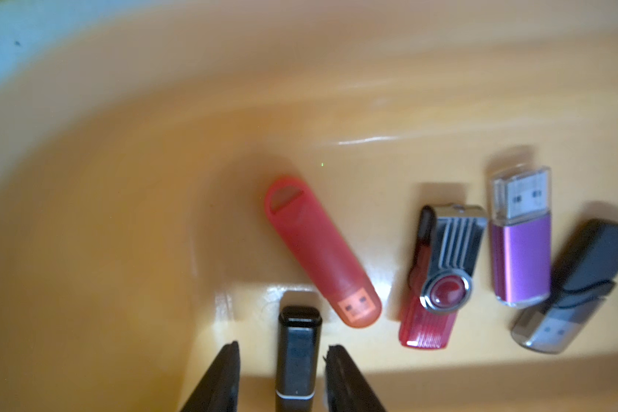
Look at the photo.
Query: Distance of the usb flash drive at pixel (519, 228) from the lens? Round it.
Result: Approx. 8 centimetres
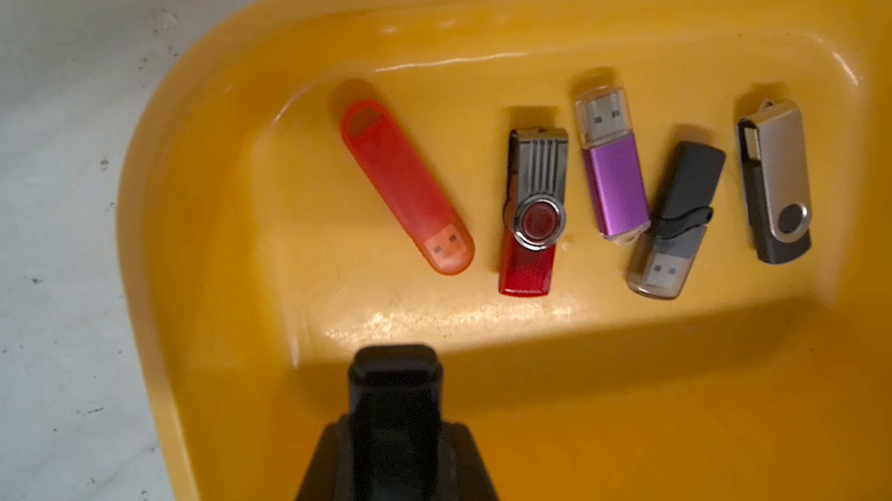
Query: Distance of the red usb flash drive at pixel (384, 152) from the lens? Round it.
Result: Approx. 15 centimetres
